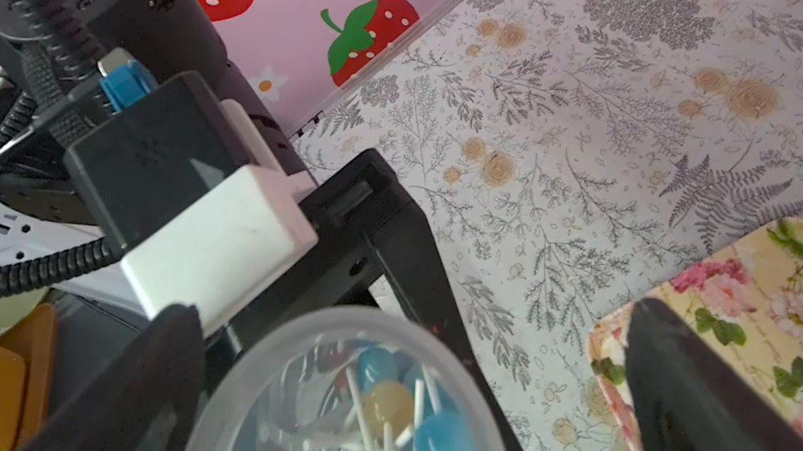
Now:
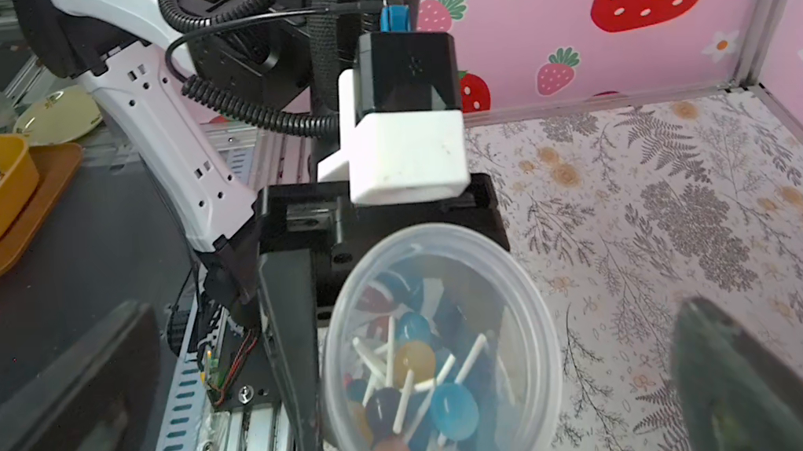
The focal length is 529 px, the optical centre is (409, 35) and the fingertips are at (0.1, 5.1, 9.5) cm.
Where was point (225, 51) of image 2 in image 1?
[21, 186]
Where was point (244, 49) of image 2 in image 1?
[41, 171]
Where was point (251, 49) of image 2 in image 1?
[50, 165]
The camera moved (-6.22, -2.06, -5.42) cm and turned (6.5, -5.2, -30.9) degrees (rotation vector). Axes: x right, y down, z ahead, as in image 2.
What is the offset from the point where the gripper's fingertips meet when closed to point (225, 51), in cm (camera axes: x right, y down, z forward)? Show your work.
Same point in image 1: (21, 186)
Lens distortion: small
Corrected for the turn = (21, 186) rotated by (-6.5, 5.2, 30.9) degrees = (48, 37)
Disparity in x = 48 - 225 = -177 px
Pixels from centre = 48 - 409 = -361 px
Depth = (focal length × move right - pixels from centre × move ahead) / disparity = (529 × (-6.22) - (-361) × (-5.42)) / (-177) = (-3290.38 - 1956.62) / (-177) = -5247 / (-177) = 29.6 cm
Right of the camera = (x - centre x) × depth / focal length = (225 - 409) × 29.6 / 529 = -10.3 cm
Down from the camera = (y - centre y) × depth / focal length = (51 - 35) × 29.6 / 529 = 0.9 cm
Offset = (right, down, depth) - fingertips = (-10.3, 0.9, 29.6) - (0.1, 5.1, 9.5) = (-10.4, -4.2, 20.1) cm
Between the fingers? no
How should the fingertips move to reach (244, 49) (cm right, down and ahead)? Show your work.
Same point in image 1: (41, 171)
Lens distortion: small
Corrected for the turn = (41, 171) rotated by (-6.5, 5.2, 30.9) degrees = (71, 34)
Disparity in x = 71 - 244 = -173 px
Pixels from centre = 71 - 409 = -338 px
Depth = (focal length × move right - pixels from centre × move ahead) / disparity = (529 × (-6.22) - (-338) × (-5.42)) / (-173) = (-3290.38 - 1831.96) / (-173) = -5122.34 / (-173) = 29.6 cm
Right of the camera = (x - centre x) × depth / focal length = (244 - 409) × 29.6 / 529 = -9.2 cm
Down from the camera = (y - centre y) × depth / focal length = (49 - 35) × 29.6 / 529 = 0.8 cm
Offset = (right, down, depth) - fingertips = (-9.2, 0.8, 29.6) - (0.1, 5.1, 9.5) = (-9.3, -4.3, 20.1) cm
Between the fingers? no
